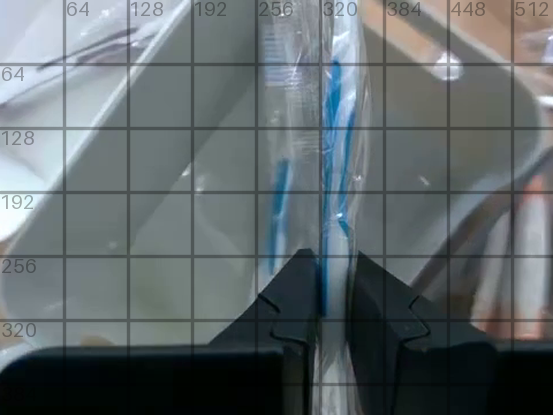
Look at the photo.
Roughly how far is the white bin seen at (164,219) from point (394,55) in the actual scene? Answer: roughly 16.4 centimeters
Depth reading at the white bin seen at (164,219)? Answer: roughly 22.6 centimeters
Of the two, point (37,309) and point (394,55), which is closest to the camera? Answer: point (37,309)
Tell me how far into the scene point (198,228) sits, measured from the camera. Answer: roughly 22.2 centimeters
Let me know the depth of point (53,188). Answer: roughly 15.4 centimeters
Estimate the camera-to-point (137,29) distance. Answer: roughly 22.8 centimeters
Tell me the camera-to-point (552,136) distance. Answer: roughly 19.4 centimeters
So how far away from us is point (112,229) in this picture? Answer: roughly 20.5 centimeters
